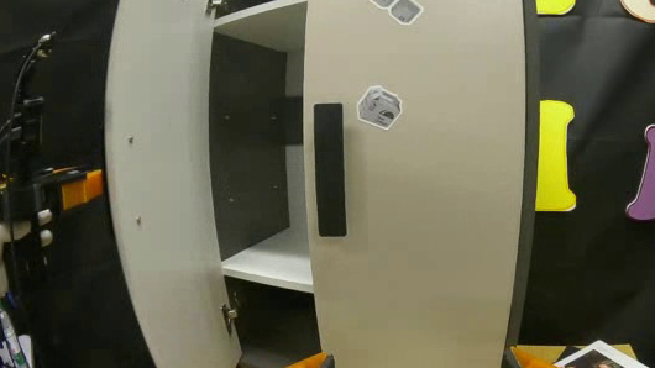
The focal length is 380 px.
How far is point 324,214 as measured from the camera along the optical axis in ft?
1.38

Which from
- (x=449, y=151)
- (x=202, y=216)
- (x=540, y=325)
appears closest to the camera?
(x=449, y=151)

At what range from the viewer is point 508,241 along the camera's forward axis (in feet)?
1.29

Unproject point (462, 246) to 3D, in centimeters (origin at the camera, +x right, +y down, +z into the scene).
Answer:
(15.6, 8.1, 41.0)

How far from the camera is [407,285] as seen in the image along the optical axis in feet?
1.42

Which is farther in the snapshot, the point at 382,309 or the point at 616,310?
the point at 616,310

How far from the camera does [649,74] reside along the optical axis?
66.8 cm

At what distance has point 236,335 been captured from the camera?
0.64 meters

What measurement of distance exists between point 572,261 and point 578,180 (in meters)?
0.26

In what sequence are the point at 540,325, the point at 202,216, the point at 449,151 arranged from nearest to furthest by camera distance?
the point at 449,151, the point at 202,216, the point at 540,325

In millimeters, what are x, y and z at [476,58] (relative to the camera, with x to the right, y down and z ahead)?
(155, -165, 372)

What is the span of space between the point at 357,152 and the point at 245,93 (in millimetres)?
361

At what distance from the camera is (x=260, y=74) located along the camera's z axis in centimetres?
71.3

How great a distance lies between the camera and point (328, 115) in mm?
403

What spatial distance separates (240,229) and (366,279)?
32.2 cm

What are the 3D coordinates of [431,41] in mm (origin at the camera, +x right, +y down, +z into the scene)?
(107, -187, 382)

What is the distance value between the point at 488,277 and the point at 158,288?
45.2 cm

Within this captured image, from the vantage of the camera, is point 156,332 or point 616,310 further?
point 616,310

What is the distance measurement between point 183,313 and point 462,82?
21.04 inches

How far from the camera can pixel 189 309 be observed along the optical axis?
53.6cm

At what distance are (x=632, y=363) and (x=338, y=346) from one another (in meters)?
0.54

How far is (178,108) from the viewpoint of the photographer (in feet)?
1.74
